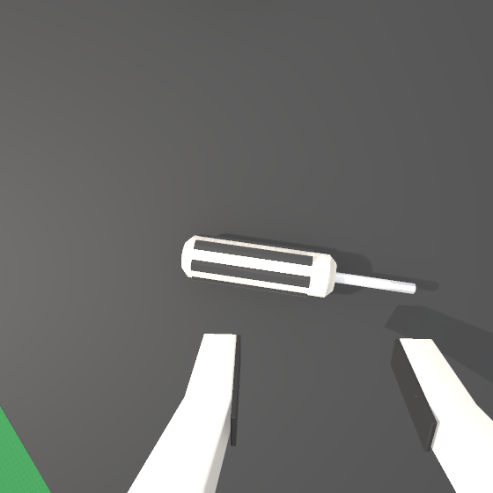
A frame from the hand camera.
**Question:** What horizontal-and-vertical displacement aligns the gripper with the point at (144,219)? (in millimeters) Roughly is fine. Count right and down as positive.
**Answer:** (-69, -9)

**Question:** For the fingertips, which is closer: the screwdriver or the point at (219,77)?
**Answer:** screwdriver

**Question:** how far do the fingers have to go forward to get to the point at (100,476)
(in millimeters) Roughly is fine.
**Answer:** 26

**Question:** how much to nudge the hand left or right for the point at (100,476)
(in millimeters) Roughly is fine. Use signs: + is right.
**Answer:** -87

